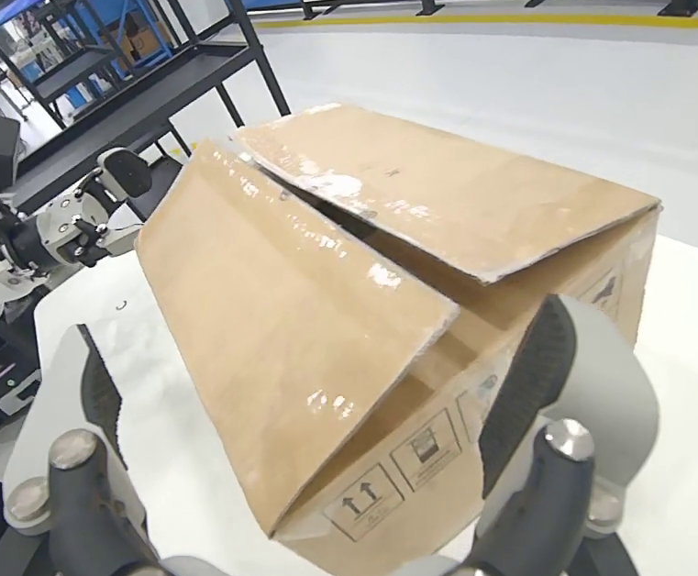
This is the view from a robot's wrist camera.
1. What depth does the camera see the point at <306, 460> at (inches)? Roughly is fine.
7 in.
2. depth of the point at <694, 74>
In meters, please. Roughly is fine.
1.55 m.
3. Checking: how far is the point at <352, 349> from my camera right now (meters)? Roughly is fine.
0.19 m.
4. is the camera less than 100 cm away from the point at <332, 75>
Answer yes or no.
No.
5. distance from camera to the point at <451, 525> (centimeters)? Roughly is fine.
28 cm.
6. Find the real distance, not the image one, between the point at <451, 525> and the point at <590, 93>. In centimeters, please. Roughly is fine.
186 cm.
